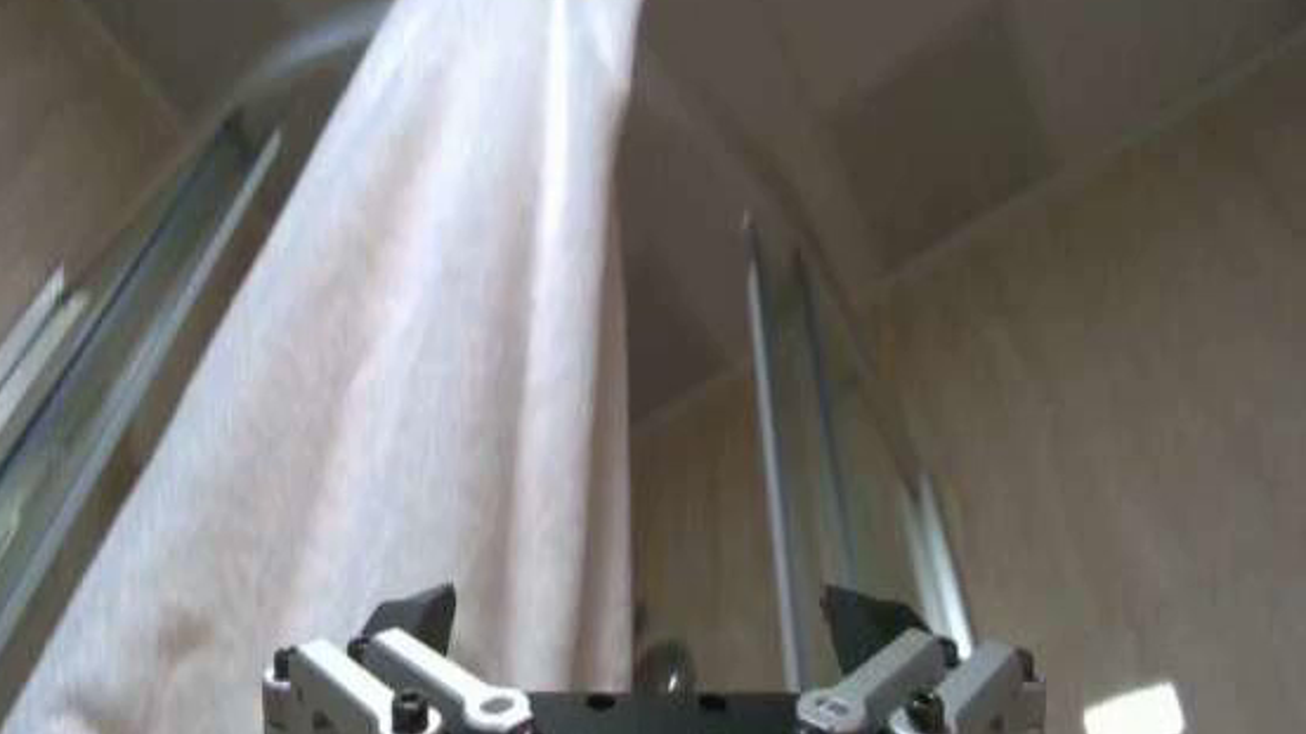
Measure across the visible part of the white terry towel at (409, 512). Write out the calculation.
Actual size ≈ 22.6 cm
Edge pixels: (187, 392), (629, 632)
Size in pixels = sqrt((629 - 187)^2 + (632 - 392)^2) = 503 px
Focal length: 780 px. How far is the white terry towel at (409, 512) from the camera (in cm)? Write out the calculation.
Distance = focal length * actual size / size in pixels = 780 * 22.6 / 503 = 35.0 cm
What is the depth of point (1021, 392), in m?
1.089
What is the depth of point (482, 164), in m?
0.526
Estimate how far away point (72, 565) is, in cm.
50.8
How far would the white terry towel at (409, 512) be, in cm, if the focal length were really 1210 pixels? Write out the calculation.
Distance = focal length * actual size / size in pixels = 1210 * 22.6 / 503 = 54.4 cm
